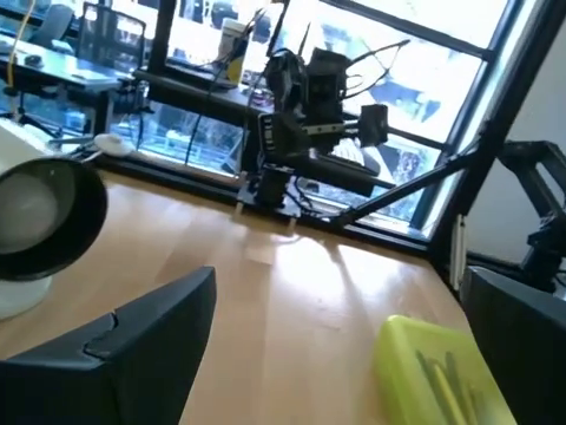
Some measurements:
Query: Guess how far the point at (156, 37) is from the lens.
Result: around 105.8 centimeters
Query: Determine whether the point at (225, 305) is positioned at a distance of less than 90 centimeters from the camera.
Result: yes
Query: Could you estimate how far the point at (394, 288) is from the camera?
Result: around 62.7 centimeters
Query: What's the distance from my viewpoint to the point at (340, 301)?
Result: around 54.0 centimeters
Query: Where along the depth axis is the point at (85, 170), counting from the camera?
Result: around 32.5 centimeters
Query: which one closer to camera, the point at (216, 69) or the point at (366, 32)?
Result: the point at (216, 69)
Query: Say how far the point at (340, 301) is from the point at (394, 288).
Result: around 13.5 centimeters
